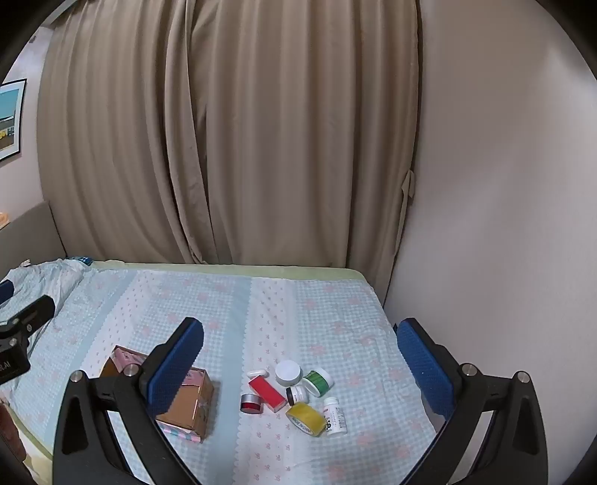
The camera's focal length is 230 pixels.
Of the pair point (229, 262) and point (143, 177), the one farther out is point (229, 262).
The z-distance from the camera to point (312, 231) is 0.964 metres.
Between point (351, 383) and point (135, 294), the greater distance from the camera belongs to point (135, 294).
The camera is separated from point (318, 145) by 0.804 metres.
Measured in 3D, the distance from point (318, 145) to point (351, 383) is 0.814 metres.
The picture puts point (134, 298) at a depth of 0.747 metres.
